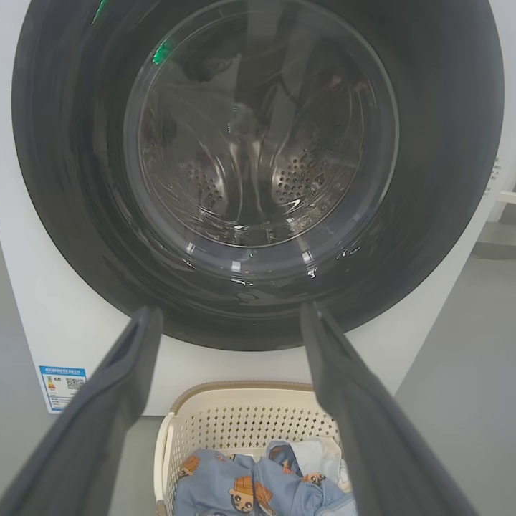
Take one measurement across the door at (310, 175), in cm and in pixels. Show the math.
Physical size ≈ 45.8 cm
Opposite edges: (22, 175), (489, 175)
Apparent size = 489 − 22 = 467 px
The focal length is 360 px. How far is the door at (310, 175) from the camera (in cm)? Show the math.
Distance from the camera = focal length × physical size ÷ apparent size = 360 × 45.8 ÷ 467 = 35.3 cm
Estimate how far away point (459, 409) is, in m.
0.671
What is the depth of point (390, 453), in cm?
6.3
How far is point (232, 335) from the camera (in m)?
0.448
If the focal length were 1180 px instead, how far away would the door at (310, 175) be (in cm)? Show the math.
Distance from the camera = focal length × physical size ÷ apparent size = 1180 × 45.8 ÷ 467 = 115.7 cm
